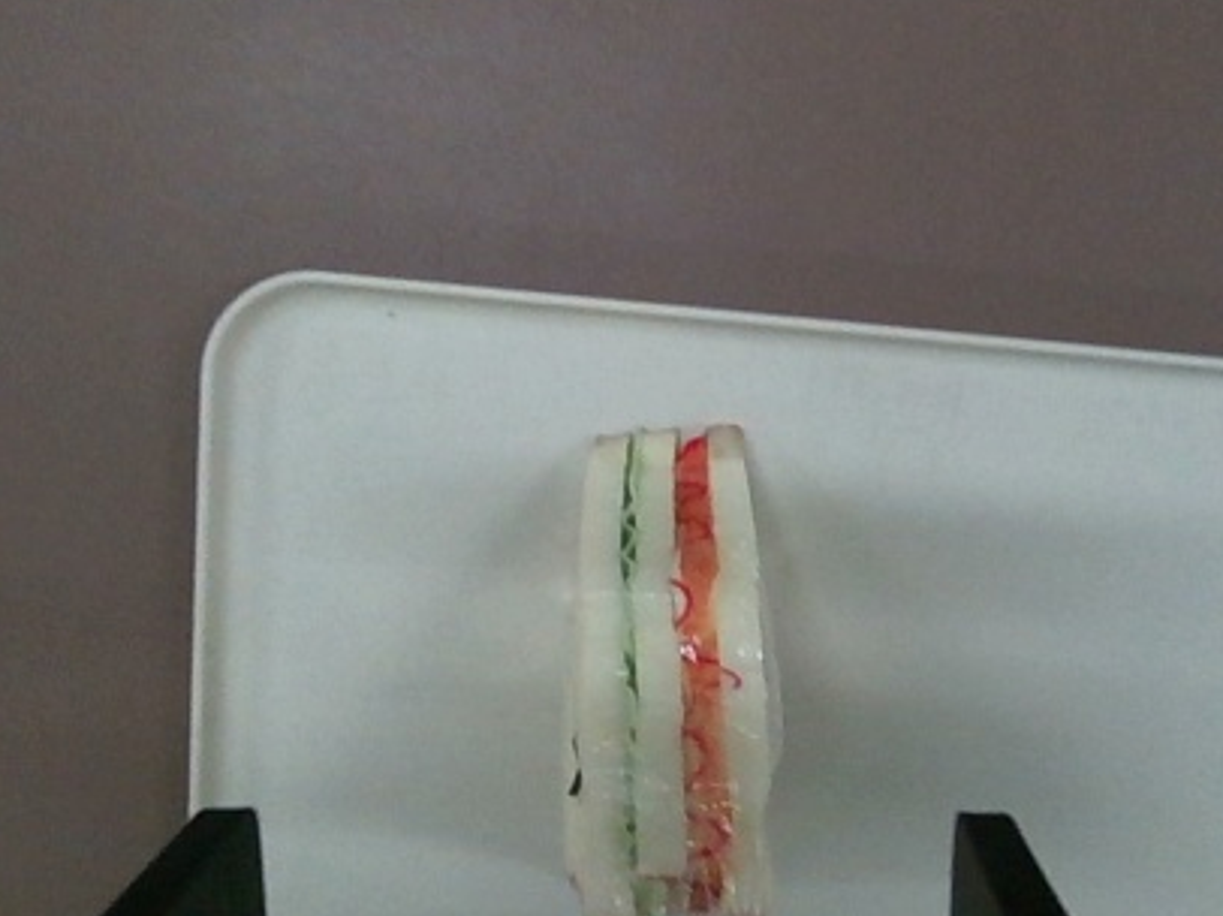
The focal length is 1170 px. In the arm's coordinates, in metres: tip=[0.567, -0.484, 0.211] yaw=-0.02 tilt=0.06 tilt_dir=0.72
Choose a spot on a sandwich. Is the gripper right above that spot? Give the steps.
Sandwich: pixel (673, 673)
Where the gripper would land: (633, 565)
Error right in the image ~ 0.010 m
Error up in the image ~ -0.024 m
Image right, in the arm's axes = (cos(yaw), sin(yaw)) = (cos(-0.02), sin(-0.02)) = (1.000, -0.020)
Image up, in the arm's axes = (-sin(yaw), cos(yaw)) = (0.020, 1.000)
Move = error right * image right + error up * image up = 0.010 * (1.000, -0.020) + (-0.024) * (0.020, 1.000) = (0.010, -0.024) m
Target = tip + move = (0.567, -0.484) + (0.010, -0.024) = (0.577, -0.508) m
Length of the move = sqrt(0.010**2 + (-0.024)**2) = 0.026 m
Lined up (within 0.02 m)? 0.026 >= 0.02, so no
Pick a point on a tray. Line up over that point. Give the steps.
Tray: pixel (1085, 619)
Where the gripper would land: (633, 565)
Error right in the image ~ 0.146 m
Error up in the image ~ -0.031 m
Image right, in the arm's axes = (cos(yaw), sin(yaw)) = (cos(-0.02), sin(-0.02)) = (1.000, -0.020)
Image up, in the arm's axes = (-sin(yaw), cos(yaw)) = (0.020, 1.000)
Move = error right * image right + error up * image up = 0.146 * (1.000, -0.020) + (-0.031) * (0.020, 1.000) = (0.145, -0.034) m
Target = tip + move = (0.567, -0.484) + (0.145, -0.034) = (0.712, -0.518) m
Length of the move = sqrt(0.145**2 + (-0.034)**2) = 0.149 m
Lined up before the move (within 0.02 m)? 0.149 >= 0.02, so no
